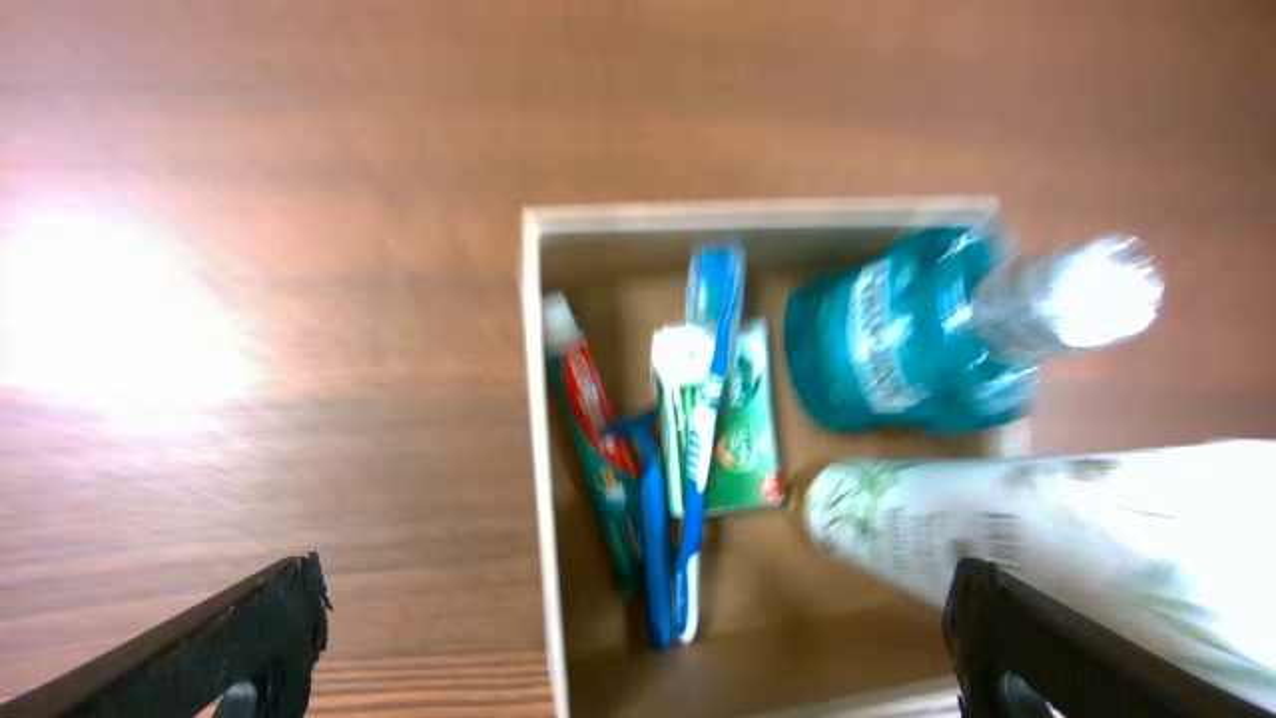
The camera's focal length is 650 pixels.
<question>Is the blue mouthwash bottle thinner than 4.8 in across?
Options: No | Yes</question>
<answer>Yes</answer>
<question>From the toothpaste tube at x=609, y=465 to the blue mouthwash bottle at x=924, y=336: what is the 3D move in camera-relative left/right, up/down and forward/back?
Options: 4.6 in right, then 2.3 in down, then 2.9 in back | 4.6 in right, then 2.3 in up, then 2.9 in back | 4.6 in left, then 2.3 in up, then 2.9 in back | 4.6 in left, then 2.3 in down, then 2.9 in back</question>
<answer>4.6 in right, then 2.3 in up, then 2.9 in back</answer>
